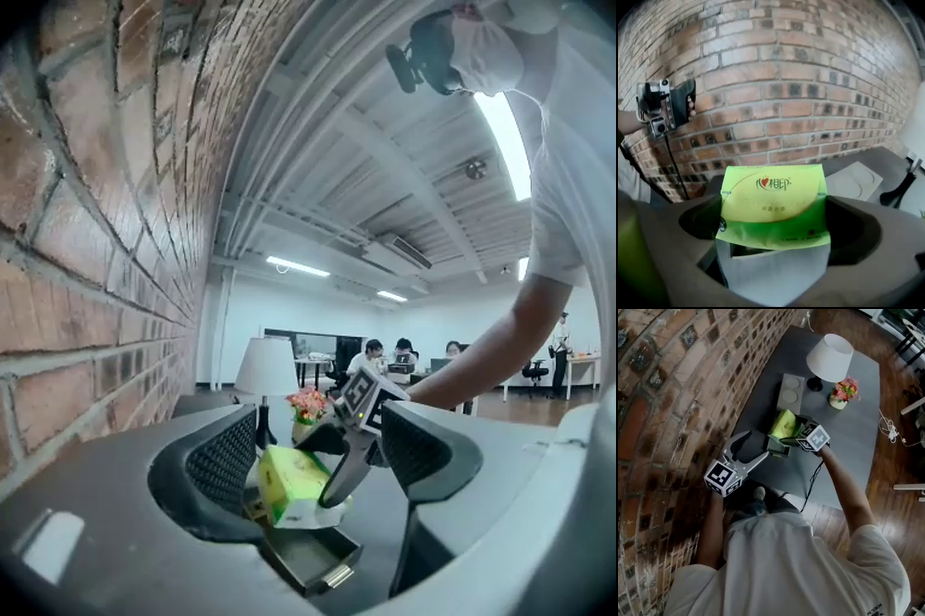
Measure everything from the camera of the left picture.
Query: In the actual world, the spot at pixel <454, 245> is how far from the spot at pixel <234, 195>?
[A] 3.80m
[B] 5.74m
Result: A
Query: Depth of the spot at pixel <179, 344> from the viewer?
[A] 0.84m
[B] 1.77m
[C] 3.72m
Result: A
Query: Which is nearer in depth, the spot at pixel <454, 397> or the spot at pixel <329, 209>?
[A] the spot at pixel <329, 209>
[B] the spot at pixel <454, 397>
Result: B
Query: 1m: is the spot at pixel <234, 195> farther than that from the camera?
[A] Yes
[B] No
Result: A
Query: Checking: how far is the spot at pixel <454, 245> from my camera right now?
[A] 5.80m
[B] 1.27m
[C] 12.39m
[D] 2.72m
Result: D
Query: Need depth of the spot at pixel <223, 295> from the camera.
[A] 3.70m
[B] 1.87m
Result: A
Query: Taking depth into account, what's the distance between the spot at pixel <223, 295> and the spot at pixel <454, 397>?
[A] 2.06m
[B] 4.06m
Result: B
